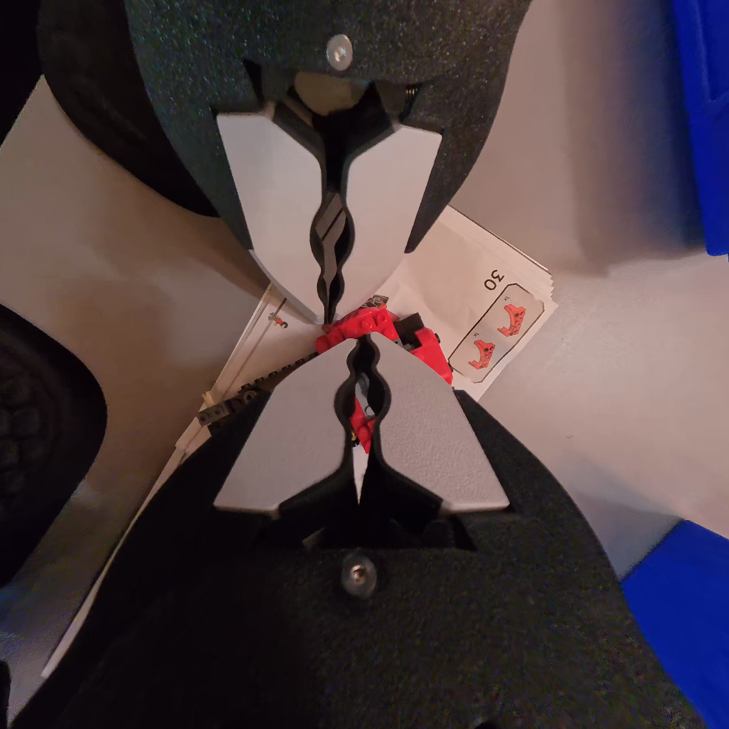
Report the point-to-point distance between point <720, 284> and point <591, 103>. In cm, please.
11.8 centimeters

At what distance from the camera does point <701, 653> appear? In cm, please.
14.1 centimeters

Distance of point <91, 151> from the lens? In cm, please.
15.7 centimeters

Along the viewing direction, how far away is point <591, 103>? In cm, please.
15.4 centimeters

